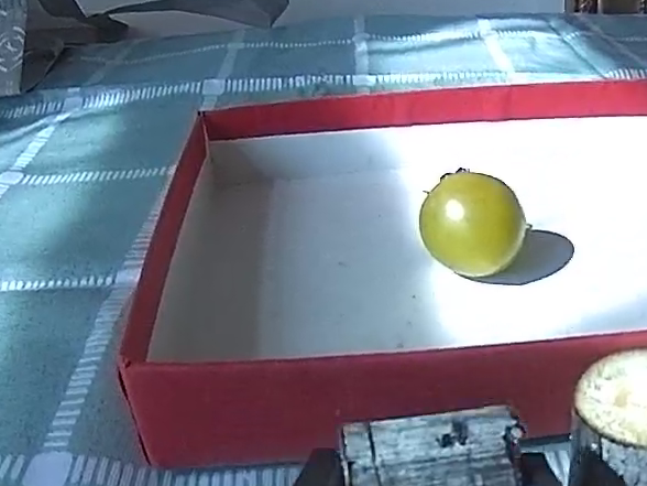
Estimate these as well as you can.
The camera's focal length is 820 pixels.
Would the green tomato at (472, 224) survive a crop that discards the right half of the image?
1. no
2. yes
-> 1.
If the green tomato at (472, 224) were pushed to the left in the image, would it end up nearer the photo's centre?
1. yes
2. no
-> 1.
